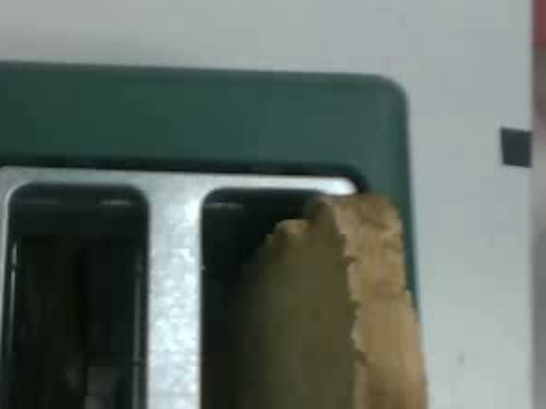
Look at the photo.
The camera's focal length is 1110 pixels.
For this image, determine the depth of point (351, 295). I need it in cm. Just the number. 23.1
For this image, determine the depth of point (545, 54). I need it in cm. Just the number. 125.1
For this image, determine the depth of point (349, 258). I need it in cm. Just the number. 23.7
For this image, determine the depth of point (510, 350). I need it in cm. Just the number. 45.9
